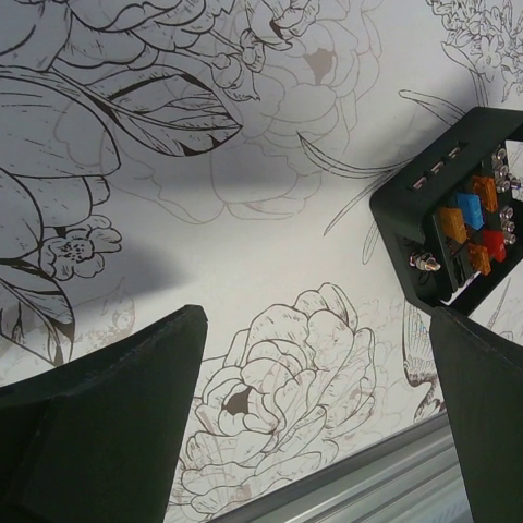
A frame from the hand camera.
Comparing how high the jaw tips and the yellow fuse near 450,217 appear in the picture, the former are lower.
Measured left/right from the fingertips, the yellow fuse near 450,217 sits 66 millimetres right.
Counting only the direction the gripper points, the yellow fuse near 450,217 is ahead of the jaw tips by 60 millimetres.
